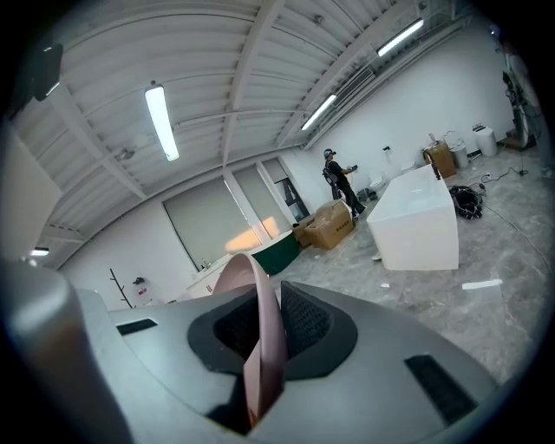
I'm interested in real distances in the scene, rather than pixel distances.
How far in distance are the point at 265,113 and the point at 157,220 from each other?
3.286 m

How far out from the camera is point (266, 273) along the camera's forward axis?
8.113 feet

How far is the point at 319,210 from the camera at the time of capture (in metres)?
2.714

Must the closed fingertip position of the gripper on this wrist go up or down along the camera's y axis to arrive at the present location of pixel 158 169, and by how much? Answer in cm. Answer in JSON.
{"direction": "up", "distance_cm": 103.0}

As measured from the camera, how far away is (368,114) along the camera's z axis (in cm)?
252.7

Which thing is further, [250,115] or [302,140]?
[302,140]

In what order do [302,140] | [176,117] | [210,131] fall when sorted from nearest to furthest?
[176,117]
[210,131]
[302,140]

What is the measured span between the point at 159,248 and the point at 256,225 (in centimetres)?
226.1

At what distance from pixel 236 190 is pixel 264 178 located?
945 millimetres

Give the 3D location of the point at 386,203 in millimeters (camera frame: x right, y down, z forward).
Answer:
(1187, -175, 1186)

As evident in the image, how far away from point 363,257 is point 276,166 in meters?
3.595

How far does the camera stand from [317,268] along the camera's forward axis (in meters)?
1.920

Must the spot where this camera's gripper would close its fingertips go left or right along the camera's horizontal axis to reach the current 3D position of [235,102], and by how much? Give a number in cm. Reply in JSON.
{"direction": "left", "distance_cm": 60.8}

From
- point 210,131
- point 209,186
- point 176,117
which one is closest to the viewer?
point 176,117

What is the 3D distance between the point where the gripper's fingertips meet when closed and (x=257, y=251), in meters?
2.458

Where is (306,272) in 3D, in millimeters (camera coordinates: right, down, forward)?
(467, 854, 1988)

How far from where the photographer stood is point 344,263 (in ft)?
5.398

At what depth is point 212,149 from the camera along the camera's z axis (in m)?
2.535

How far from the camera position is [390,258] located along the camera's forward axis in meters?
1.019

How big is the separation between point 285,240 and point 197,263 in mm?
2016

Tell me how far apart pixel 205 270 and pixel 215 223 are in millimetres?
1085

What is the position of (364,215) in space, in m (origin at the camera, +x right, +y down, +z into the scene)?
(1.991, -0.088, 2.676)

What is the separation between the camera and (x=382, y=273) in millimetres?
1078

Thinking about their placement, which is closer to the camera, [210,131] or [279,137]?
[210,131]

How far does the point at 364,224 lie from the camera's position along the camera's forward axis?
2.327m

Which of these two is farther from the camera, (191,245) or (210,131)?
(191,245)

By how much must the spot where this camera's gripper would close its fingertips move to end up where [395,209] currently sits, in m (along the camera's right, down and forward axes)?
(1.096, -0.145, 0.869)
